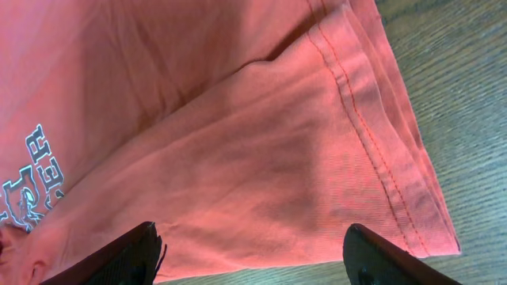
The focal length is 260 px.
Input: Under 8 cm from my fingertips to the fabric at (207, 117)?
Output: No.
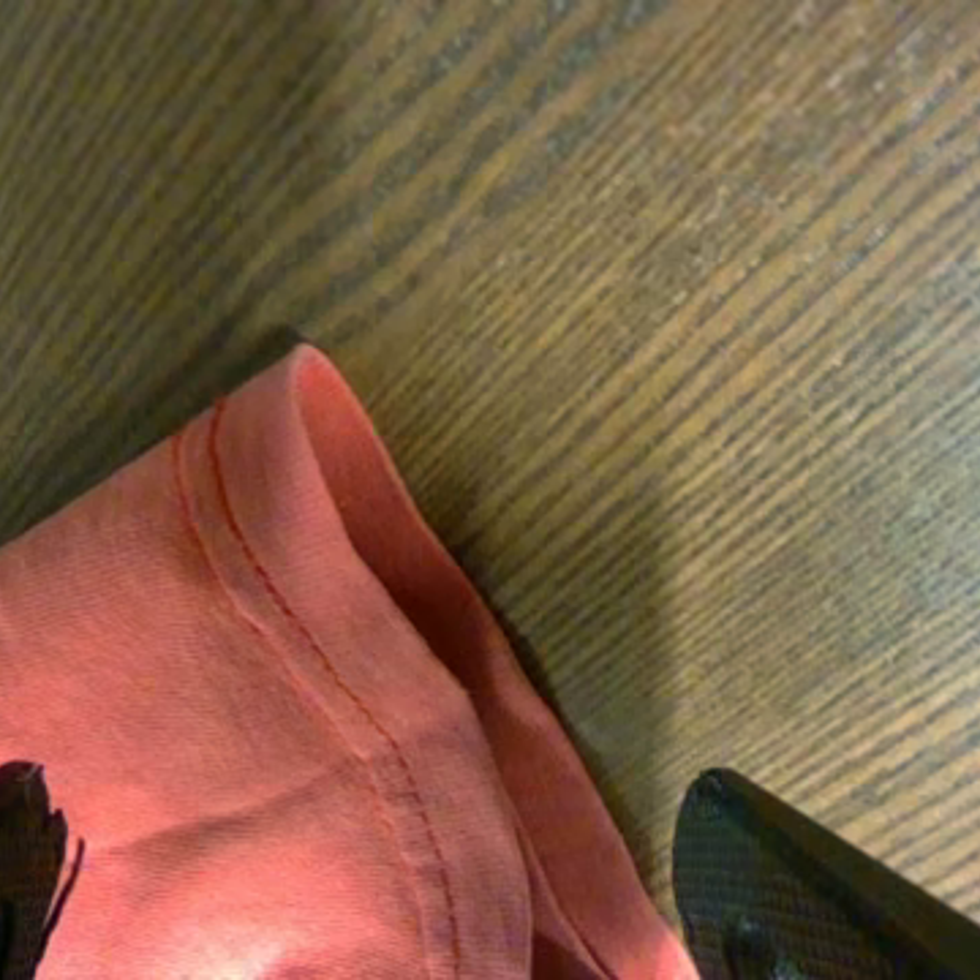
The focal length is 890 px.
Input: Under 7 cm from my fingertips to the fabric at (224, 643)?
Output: Yes.
